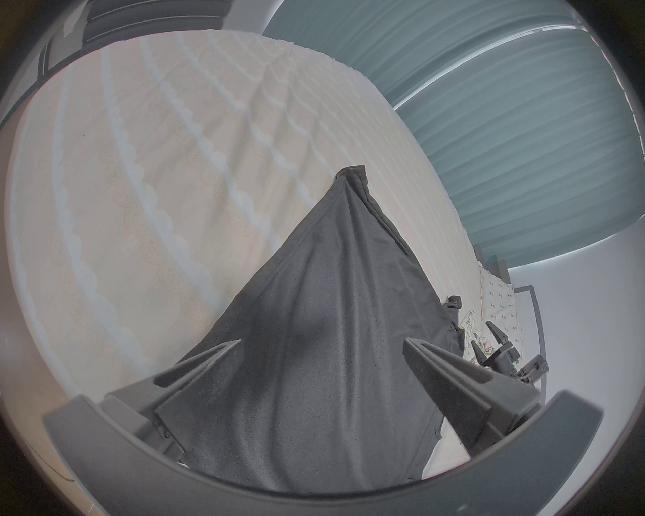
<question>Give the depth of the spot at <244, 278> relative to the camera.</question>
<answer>0.140 meters</answer>
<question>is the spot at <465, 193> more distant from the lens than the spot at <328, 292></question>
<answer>Yep</answer>
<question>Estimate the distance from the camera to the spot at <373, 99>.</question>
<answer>0.601 meters</answer>
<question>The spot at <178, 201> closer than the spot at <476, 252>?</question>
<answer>Yep</answer>
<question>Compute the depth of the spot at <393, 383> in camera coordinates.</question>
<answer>0.216 meters</answer>
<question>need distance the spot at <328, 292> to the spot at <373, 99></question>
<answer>0.889 meters</answer>
